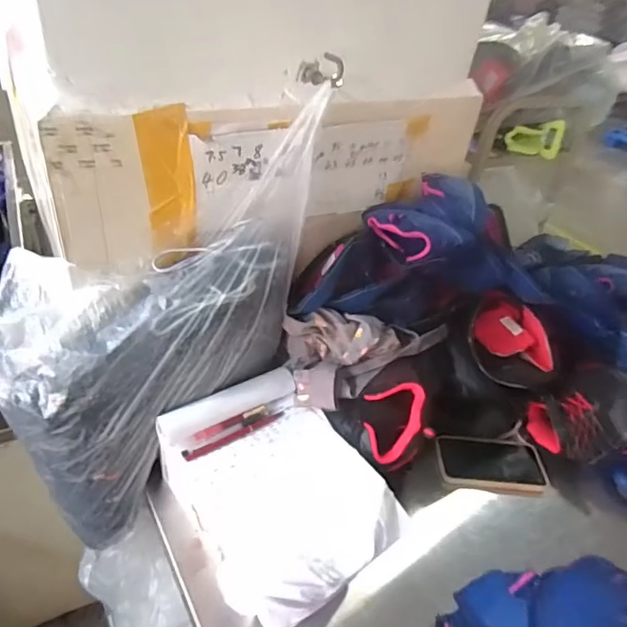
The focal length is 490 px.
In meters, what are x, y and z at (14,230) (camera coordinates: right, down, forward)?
(-0.524, -0.145, 0.847)

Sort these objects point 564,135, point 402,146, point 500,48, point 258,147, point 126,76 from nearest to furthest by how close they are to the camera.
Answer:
1. point 126,76
2. point 258,147
3. point 402,146
4. point 500,48
5. point 564,135

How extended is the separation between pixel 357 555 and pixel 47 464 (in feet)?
1.33

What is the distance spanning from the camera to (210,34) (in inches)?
23.75

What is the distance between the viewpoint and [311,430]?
65.6 cm

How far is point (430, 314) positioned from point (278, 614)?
1.553 feet

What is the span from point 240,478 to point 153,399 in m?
0.14

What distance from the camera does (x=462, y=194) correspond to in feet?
2.47

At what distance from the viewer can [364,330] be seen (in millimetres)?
691

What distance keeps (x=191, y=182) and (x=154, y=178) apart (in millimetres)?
47

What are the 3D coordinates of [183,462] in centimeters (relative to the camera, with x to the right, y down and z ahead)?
(-15.9, 18.3, 60.5)

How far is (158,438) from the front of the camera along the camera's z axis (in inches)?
24.59

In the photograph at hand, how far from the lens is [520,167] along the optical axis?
1189 millimetres

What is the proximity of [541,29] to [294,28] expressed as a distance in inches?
24.29

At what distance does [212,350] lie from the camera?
0.61 metres

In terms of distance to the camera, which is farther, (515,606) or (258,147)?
(258,147)

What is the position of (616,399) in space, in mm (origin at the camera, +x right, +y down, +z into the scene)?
(460, 130, 769)

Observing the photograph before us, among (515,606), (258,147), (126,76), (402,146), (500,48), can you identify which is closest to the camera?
(515,606)

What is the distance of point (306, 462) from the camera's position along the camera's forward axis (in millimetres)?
615

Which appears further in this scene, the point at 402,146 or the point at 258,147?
the point at 402,146

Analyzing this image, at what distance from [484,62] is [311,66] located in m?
0.50

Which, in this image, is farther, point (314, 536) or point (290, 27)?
point (290, 27)

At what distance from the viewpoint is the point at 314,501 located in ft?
1.88
